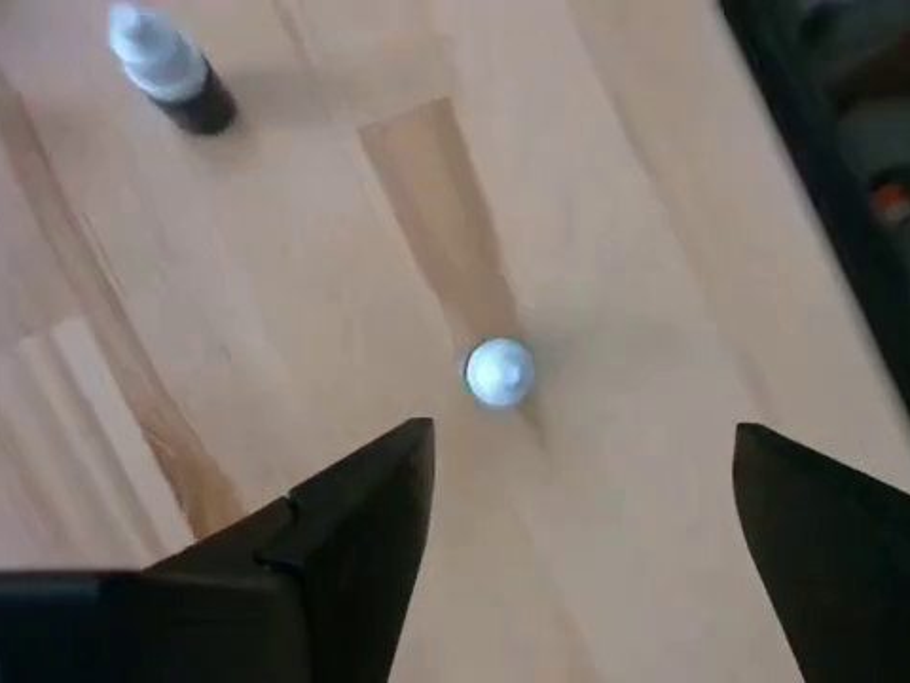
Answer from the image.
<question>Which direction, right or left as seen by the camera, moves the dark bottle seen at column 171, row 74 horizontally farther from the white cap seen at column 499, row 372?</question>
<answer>left</answer>
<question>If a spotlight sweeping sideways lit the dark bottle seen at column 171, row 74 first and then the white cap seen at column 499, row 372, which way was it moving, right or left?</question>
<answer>right</answer>
